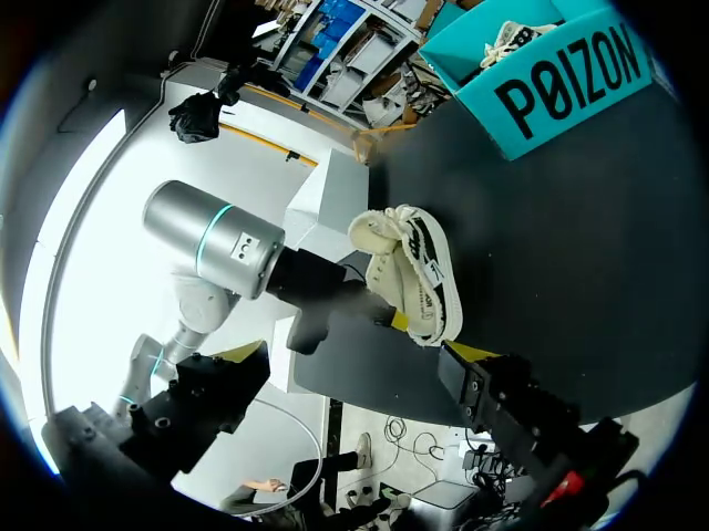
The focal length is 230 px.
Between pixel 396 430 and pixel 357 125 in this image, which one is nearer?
pixel 396 430

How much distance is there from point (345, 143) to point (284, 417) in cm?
255.3

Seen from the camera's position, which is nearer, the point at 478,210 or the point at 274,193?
the point at 478,210

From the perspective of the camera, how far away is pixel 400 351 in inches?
15.13

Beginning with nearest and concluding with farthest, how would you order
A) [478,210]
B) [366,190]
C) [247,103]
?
[478,210] < [366,190] < [247,103]

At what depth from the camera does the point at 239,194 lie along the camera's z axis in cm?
168.7

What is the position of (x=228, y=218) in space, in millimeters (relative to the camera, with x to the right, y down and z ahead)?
(-139, -49, 226)

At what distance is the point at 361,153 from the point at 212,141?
1508 millimetres

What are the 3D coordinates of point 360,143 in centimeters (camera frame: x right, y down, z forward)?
(4.5, -122.9, 216.2)

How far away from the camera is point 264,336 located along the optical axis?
152.5cm

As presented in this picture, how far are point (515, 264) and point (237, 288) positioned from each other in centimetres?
34.3

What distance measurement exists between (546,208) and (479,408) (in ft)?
0.952

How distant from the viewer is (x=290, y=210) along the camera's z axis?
93.0 cm

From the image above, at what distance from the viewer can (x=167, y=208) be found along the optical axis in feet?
0.654

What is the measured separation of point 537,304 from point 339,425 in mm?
1844

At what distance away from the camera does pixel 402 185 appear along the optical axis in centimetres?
52.9

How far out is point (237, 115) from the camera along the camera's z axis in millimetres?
1732

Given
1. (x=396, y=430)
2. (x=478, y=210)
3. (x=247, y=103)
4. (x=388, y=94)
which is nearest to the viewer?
(x=478, y=210)

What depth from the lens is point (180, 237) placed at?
20.7cm

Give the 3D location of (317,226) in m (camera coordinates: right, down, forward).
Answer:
(-0.089, -0.086, 0.526)

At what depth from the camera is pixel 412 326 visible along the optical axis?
318 mm

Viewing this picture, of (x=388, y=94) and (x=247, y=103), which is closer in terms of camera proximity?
(x=247, y=103)

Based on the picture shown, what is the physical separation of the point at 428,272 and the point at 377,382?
0.819ft
